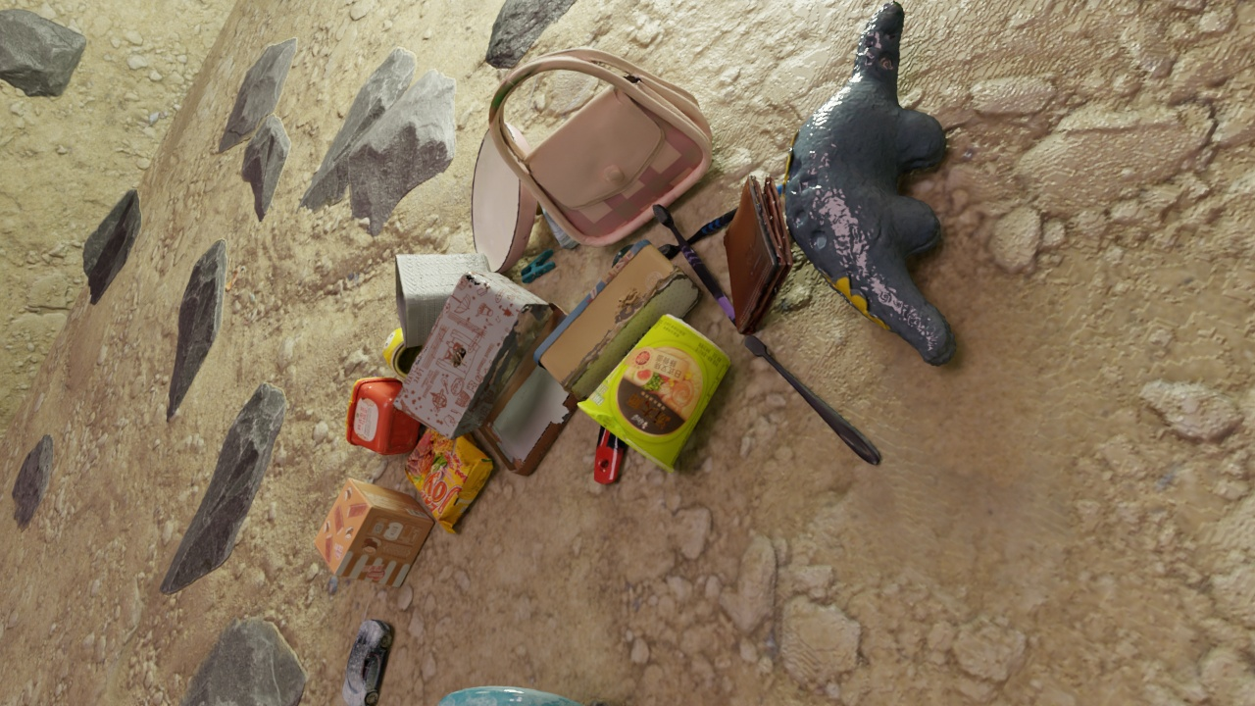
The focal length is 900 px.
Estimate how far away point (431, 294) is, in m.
1.079
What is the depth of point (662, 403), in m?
0.800
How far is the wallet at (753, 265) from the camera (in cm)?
83.7
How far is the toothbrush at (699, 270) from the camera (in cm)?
92.5
